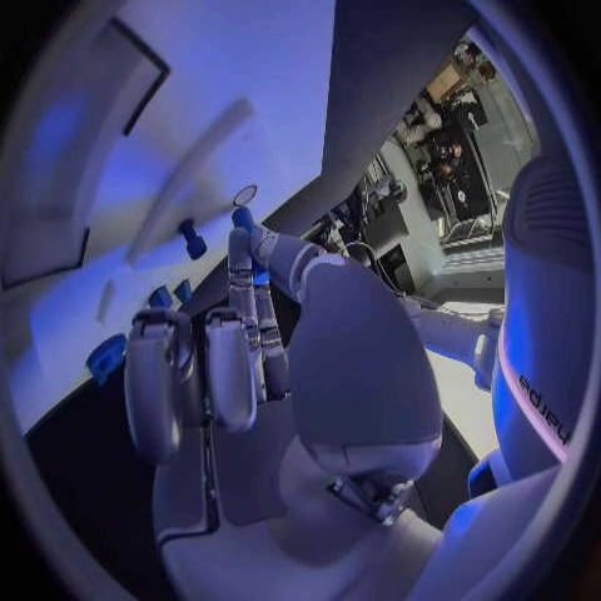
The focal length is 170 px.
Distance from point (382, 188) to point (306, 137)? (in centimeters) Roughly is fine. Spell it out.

One hundred fifty-five centimetres.

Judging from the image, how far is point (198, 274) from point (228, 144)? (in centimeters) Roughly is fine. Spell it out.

Sixteen centimetres.

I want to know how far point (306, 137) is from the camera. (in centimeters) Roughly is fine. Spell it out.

Eleven centimetres.

